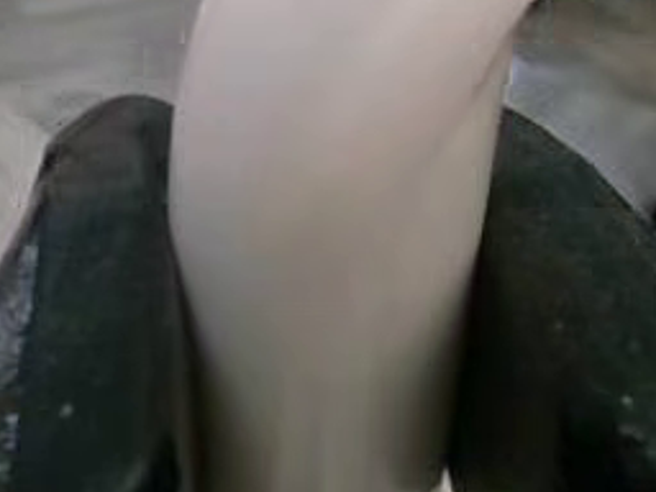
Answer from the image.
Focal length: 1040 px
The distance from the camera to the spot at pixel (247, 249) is 2.5 inches.
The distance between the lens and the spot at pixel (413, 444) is 3.1 inches.
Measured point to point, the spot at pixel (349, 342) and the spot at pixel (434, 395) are 0.5 inches apart.
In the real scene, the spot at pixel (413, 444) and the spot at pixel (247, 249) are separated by 0.9 inches, point to point.
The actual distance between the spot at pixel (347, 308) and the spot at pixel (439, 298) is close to 0.3 inches.
